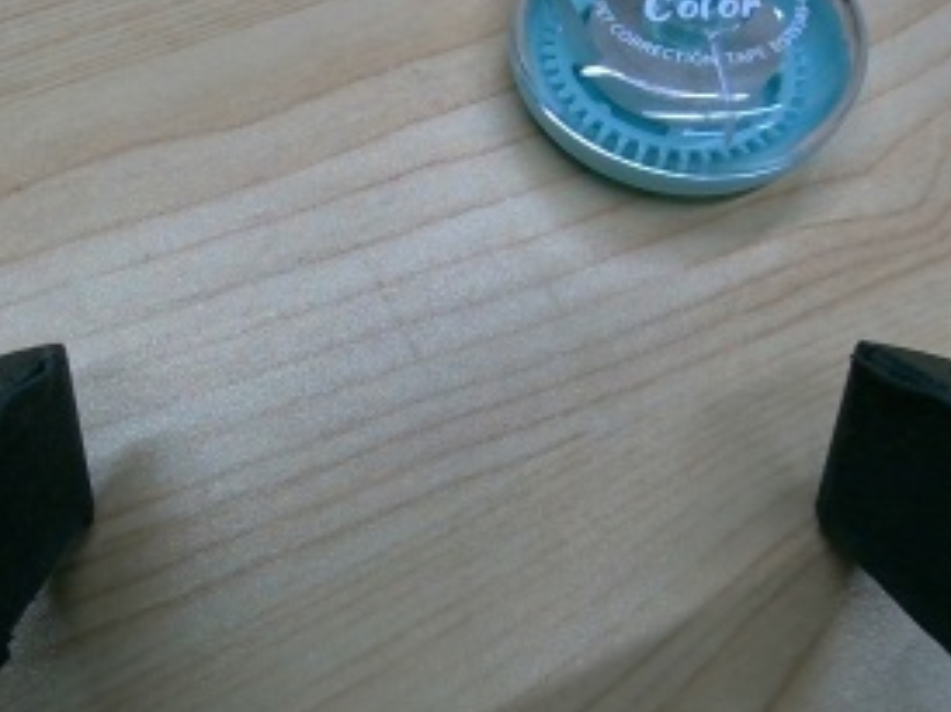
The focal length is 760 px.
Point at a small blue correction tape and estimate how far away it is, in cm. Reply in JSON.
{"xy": [685, 71], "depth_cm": 10.6}
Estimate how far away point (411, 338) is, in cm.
10.4
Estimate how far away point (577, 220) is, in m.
0.111
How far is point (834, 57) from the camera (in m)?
0.109
